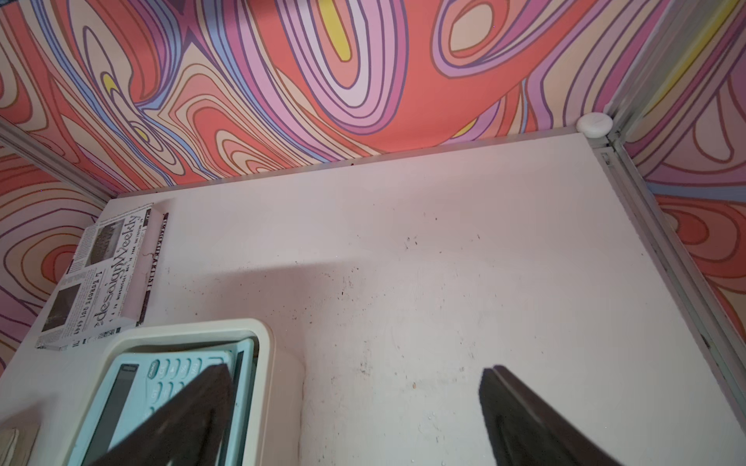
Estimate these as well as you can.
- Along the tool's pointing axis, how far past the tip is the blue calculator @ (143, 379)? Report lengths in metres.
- 0.128 m
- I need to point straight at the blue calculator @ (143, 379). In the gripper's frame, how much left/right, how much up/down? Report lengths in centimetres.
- Left 24.4 cm, down 18.0 cm
